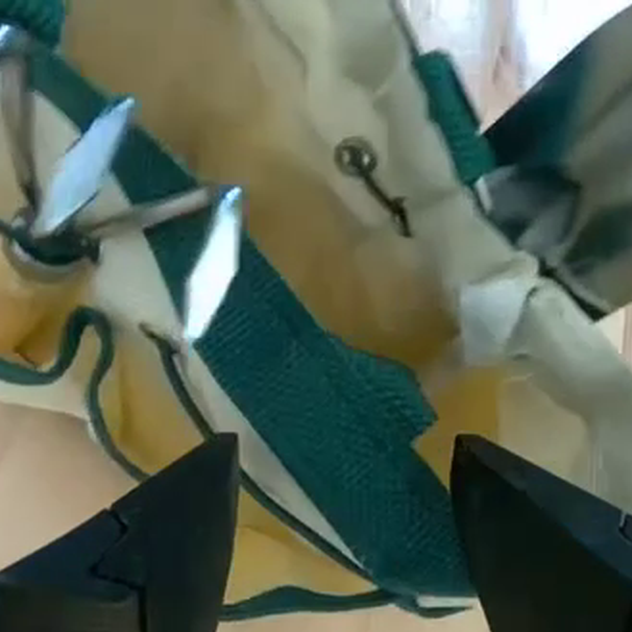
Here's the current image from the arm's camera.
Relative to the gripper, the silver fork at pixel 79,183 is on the left.
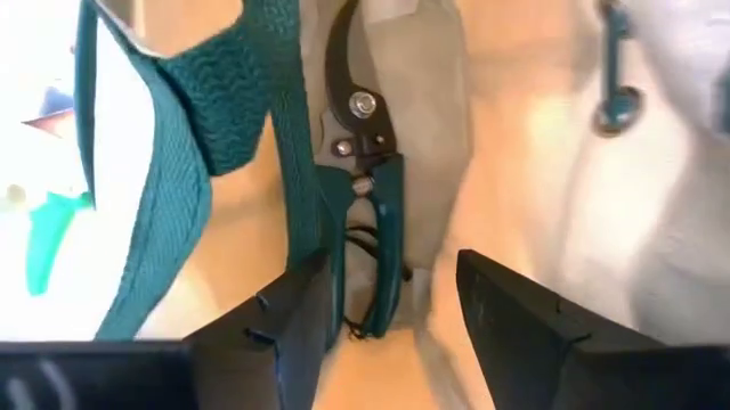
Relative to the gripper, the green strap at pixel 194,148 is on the left.
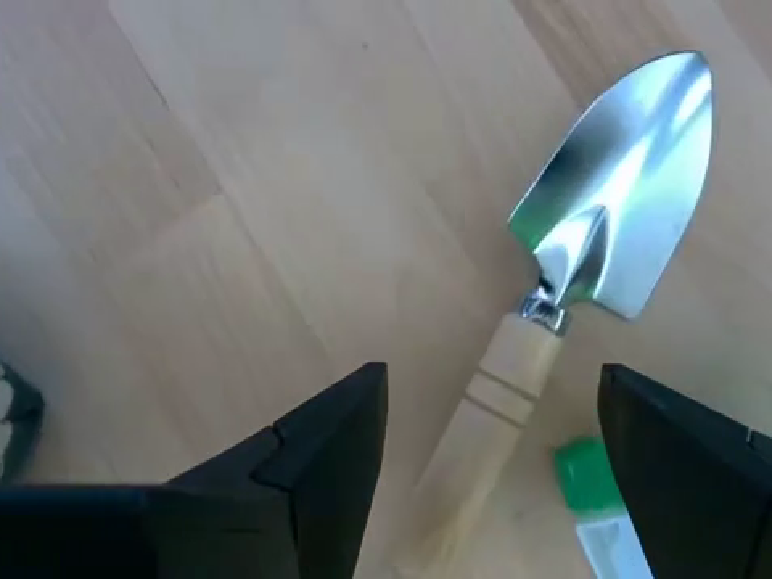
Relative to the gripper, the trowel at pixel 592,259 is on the right.
